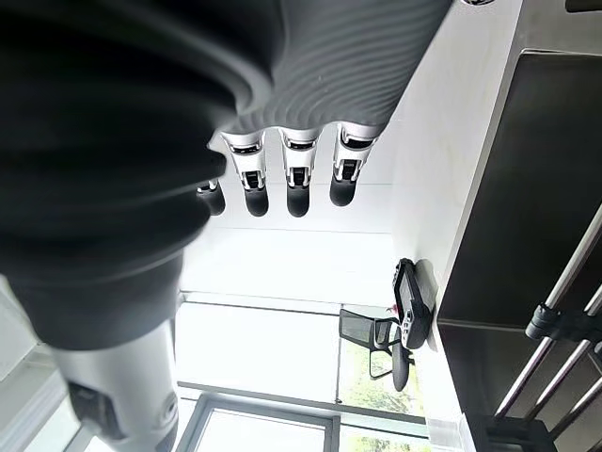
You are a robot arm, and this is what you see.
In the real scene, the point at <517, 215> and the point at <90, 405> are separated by 0.428 m, point to point.
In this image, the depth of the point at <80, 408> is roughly 0.066 m.
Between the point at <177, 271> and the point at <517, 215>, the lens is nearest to the point at <177, 271>.
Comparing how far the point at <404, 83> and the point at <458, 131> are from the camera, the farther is the point at <458, 131>.
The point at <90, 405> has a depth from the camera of 0.064 m.
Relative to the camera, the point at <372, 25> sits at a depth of 0.063 m.
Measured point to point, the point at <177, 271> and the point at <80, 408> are 0.037 m apart.
